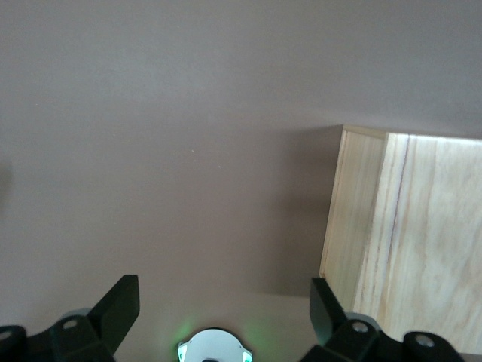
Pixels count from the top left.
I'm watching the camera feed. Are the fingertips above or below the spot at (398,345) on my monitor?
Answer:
In the picture, the fingertips are above the spot at (398,345).
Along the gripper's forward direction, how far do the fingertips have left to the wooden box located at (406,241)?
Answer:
0.264 meters along the approach axis.
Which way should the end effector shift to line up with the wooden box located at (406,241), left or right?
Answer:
Going by the photo, right.
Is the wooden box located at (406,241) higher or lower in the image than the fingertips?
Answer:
The wooden box located at (406,241) is higher in the image.
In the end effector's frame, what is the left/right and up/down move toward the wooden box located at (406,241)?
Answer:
It's 0.252 meters to the right and 0.047 meters down.
